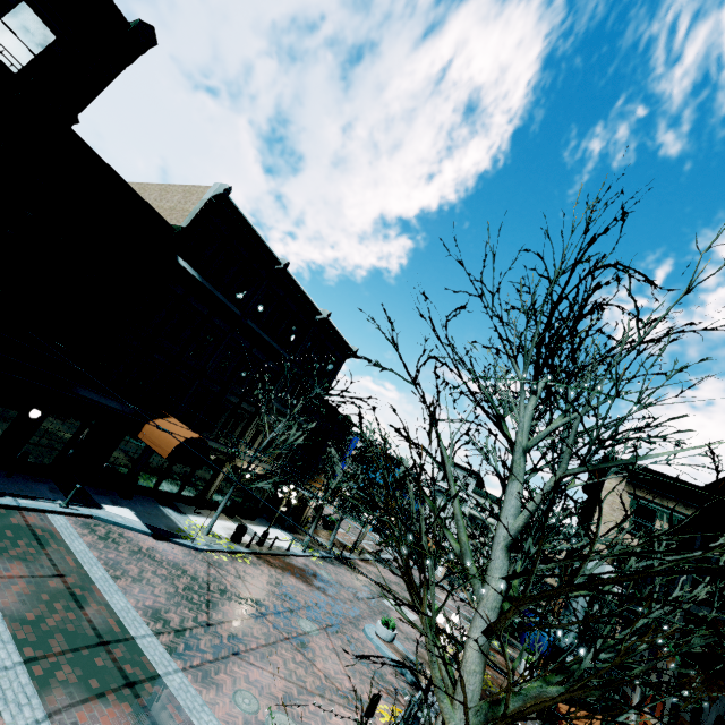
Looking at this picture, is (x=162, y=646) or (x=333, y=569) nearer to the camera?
(x=162, y=646)

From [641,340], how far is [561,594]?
2.36 metres

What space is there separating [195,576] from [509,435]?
14078mm

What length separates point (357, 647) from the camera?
1527cm

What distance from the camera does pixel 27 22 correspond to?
421 inches

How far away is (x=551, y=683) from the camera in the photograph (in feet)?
11.0

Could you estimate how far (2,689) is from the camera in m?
6.39

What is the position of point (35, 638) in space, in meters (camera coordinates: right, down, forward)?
(-6.93, 5.85, 7.69)

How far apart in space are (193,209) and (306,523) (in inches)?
1006

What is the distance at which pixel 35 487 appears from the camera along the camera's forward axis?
13.5 meters

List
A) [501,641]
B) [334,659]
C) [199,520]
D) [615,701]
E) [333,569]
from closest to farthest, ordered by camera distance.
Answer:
[501,641] < [615,701] < [334,659] < [199,520] < [333,569]

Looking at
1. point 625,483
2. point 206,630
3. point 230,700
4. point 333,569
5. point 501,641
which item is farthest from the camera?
point 333,569

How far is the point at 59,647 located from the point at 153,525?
8.46 m

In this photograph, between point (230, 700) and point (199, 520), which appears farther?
point (199, 520)

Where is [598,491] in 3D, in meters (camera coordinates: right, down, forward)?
(1.79, 0.97, 2.74)

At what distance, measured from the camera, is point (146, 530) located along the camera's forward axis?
48.8 ft

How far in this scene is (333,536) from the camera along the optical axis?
29.9m

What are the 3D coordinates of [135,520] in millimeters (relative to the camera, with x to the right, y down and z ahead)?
(-9560, 6651, 15258)

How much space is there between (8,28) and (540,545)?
17.8 m

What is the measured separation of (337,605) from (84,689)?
13.5 meters

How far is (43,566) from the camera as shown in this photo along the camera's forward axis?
988 centimetres

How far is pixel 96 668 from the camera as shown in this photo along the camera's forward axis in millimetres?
7762
